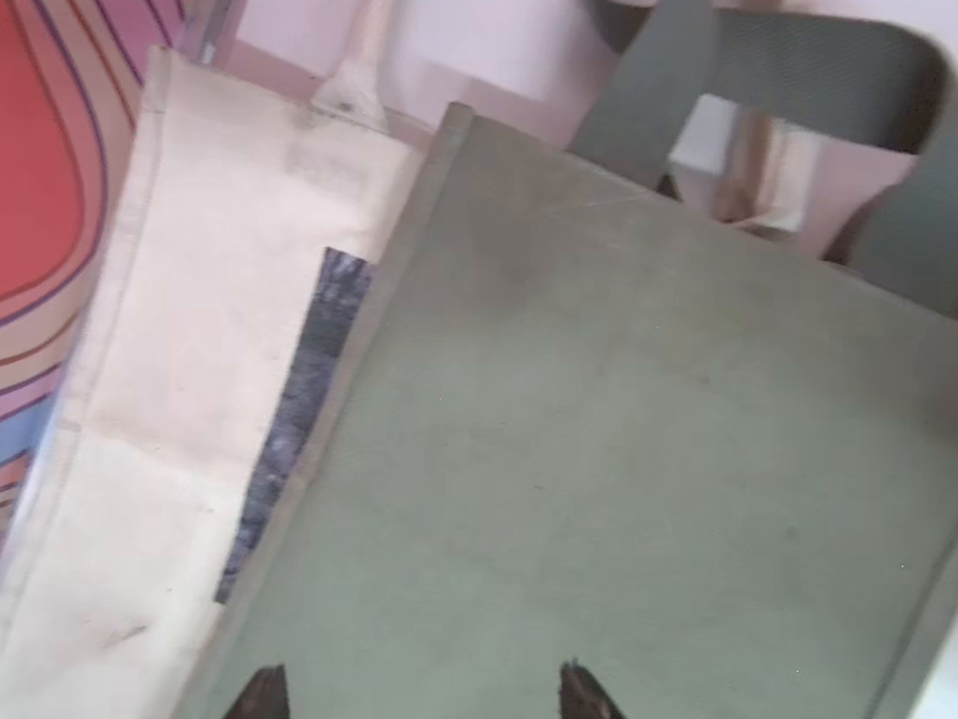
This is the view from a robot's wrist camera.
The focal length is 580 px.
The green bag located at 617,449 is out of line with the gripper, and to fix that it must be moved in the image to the left.
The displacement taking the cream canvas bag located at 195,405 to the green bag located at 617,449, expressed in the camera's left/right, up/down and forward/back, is 18.8 centimeters right, 1.5 centimeters down and 3.6 centimeters back.
